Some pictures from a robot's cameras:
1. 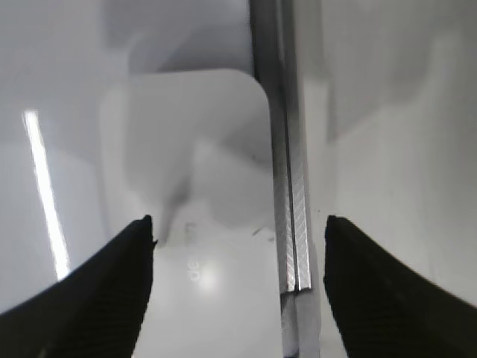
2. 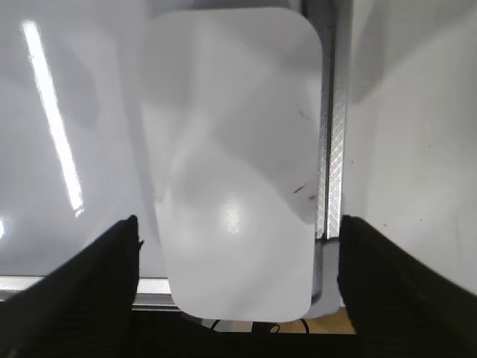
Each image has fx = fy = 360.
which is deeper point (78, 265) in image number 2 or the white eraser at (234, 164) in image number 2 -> white eraser at (234, 164) in image number 2
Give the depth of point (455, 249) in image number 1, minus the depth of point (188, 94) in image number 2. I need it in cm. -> 4.8
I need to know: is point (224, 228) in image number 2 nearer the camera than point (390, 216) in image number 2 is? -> yes
